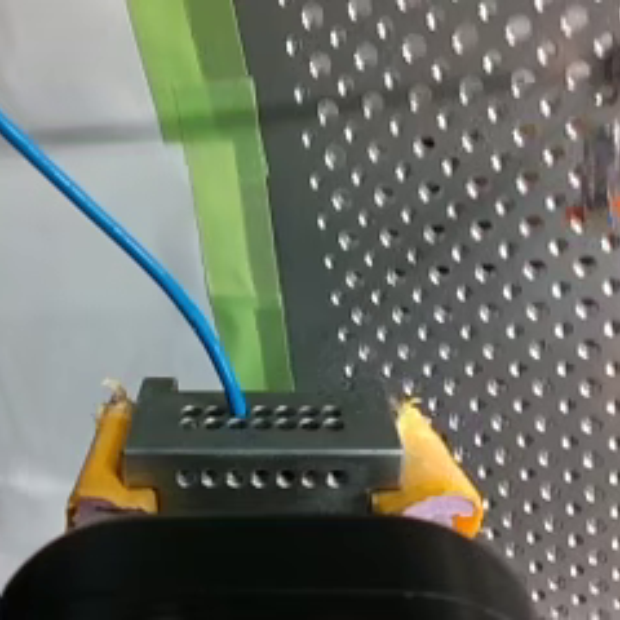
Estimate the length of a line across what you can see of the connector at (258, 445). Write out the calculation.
True span ~ 3.9 cm
Edges: (125, 445), (399, 445)
Span in pixels = 399 - 125 = 274 px
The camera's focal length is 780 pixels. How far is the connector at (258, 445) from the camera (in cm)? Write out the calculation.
Depth = focal length * true span / span in pixels = 780 * 3.9 / 274 = 11.1 cm
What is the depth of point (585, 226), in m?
0.324
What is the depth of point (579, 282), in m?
0.335
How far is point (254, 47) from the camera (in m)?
0.339
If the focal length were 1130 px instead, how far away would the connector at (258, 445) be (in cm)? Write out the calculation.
Depth = focal length * true span / span in pixels = 1130 * 3.9 / 274 = 16.1 cm
